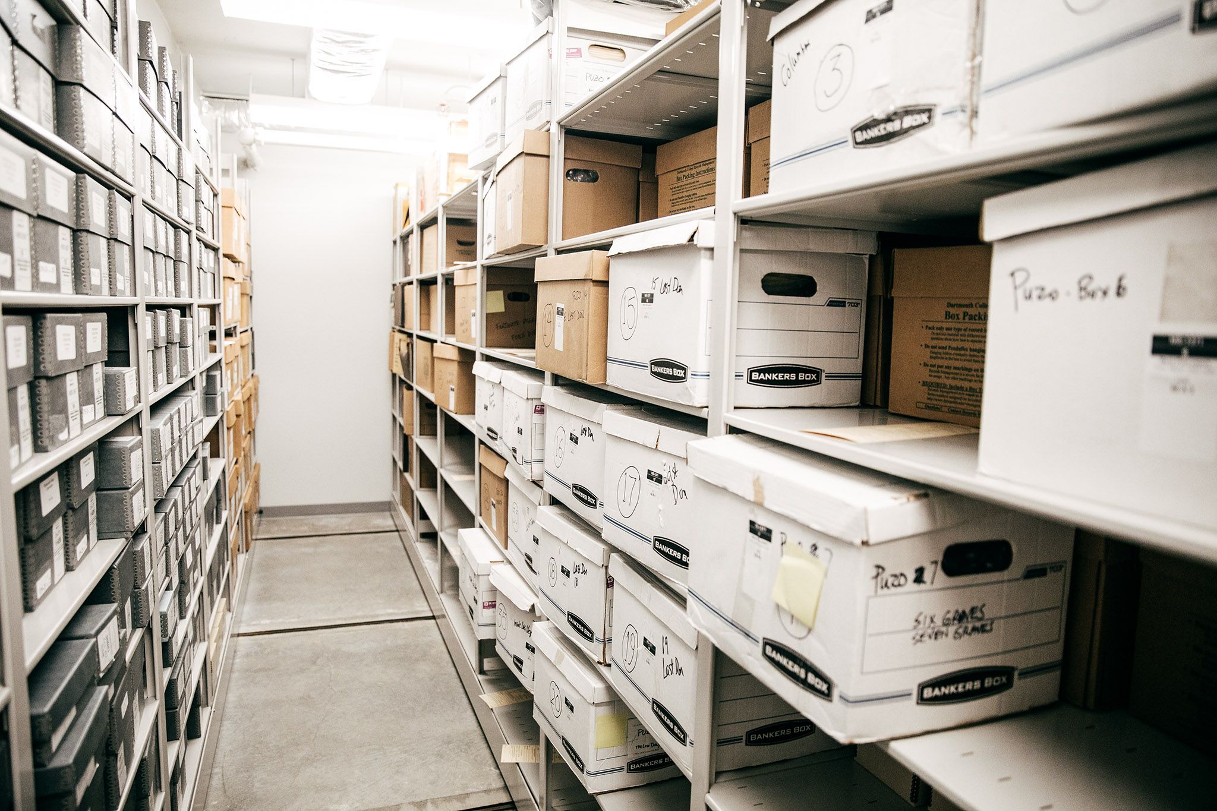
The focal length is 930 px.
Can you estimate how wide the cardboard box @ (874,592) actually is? 13.2 inches
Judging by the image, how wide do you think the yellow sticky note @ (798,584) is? 2.6 inches
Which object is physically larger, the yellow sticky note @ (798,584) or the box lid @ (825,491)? the box lid
